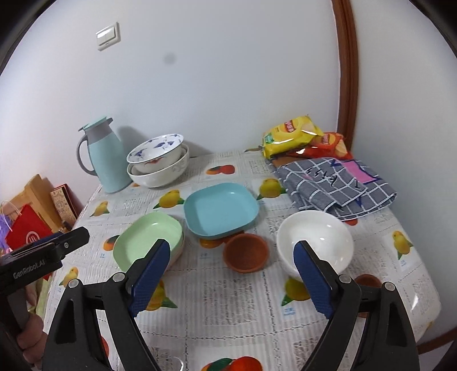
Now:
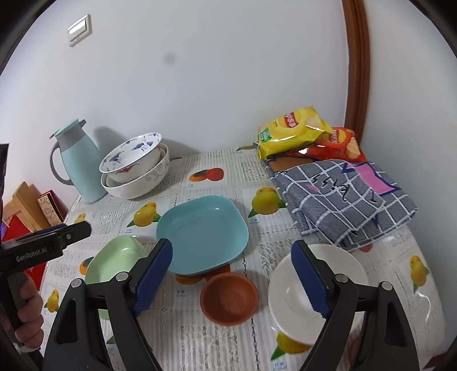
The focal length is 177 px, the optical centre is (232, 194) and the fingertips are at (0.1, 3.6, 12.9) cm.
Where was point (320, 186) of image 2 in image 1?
[313, 176]
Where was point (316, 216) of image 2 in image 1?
[309, 193]
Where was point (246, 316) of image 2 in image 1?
[259, 266]
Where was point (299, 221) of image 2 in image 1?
[296, 200]
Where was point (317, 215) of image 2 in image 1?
[310, 193]
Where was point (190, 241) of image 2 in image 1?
[211, 216]
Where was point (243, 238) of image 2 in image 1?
[254, 211]
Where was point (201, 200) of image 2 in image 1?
[218, 186]
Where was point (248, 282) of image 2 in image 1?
[259, 239]
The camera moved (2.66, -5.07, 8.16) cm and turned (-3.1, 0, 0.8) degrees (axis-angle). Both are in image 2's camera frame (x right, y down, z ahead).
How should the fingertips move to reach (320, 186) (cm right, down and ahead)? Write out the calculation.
In image 1: (313, 176)
Lens distortion: too large to triangulate
Depth by eye ≈ 29.0 cm
Right of the camera ≈ 16.1 cm
Down from the camera ≈ -1.5 cm
From the fingertips = (right, down, depth) - fingertips = (16.1, -1.5, 29.0) - (0.1, 3.6, 12.9) = (16.0, -5.1, 16.1) cm
Between the fingers? no
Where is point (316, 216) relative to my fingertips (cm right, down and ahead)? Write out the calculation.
In image 1: (309, 193)
Lens distortion: too large to triangulate
Depth by eye ≈ 22.7 cm
Right of the camera ≈ 11.9 cm
Down from the camera ≈ 3.1 cm
From the fingertips = (right, down, depth) - fingertips = (11.9, 3.1, 22.7) - (0.1, 3.6, 12.9) = (11.8, -0.5, 9.8) cm
Between the fingers? no
